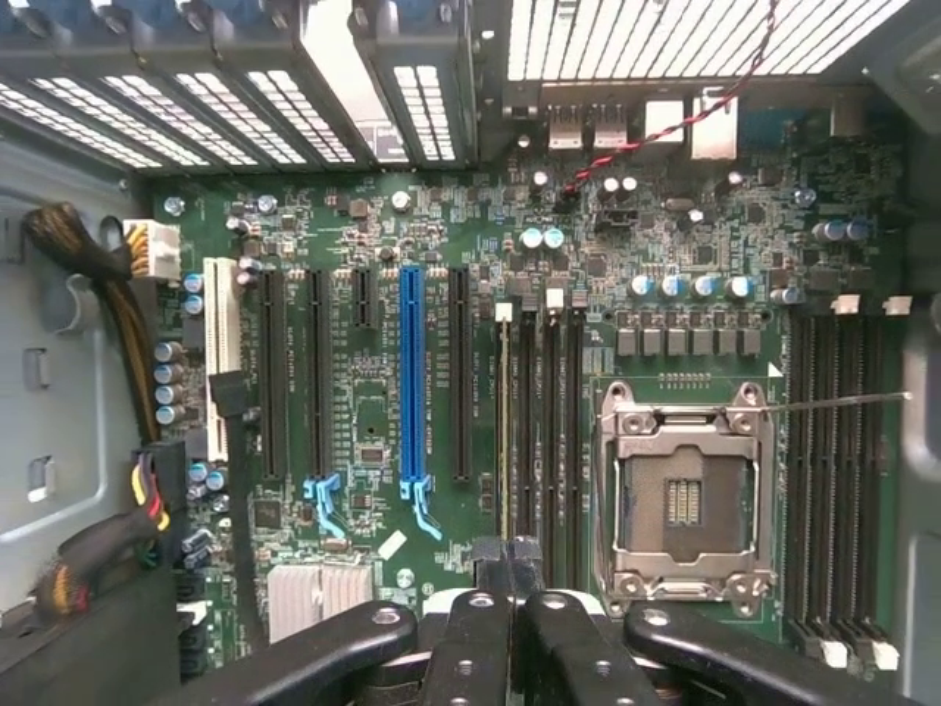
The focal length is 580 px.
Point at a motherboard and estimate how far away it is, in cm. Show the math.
Location: (494, 353)
Opposite edges: (159, 399), (844, 396)
Size in the image = sqrt((844 - 159)**2 + (399 - 396)**2) = 685 px
True size ~ 29.3 cm
Depth = focal length * true size / size in the image = 580 * 29.3 / 685 = 24.8 cm
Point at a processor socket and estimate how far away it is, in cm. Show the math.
Location: (684, 478)
Opposite edges: (684, 406), (684, 599)
Size in the image = 599 - 406 = 193 px
True size ~ 8.3 cm
Depth = focal length * true size / size in the image = 580 * 8.3 / 193 = 24.9 cm
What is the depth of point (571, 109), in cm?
22.9
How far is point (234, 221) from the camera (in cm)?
24.1
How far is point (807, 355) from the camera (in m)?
0.243
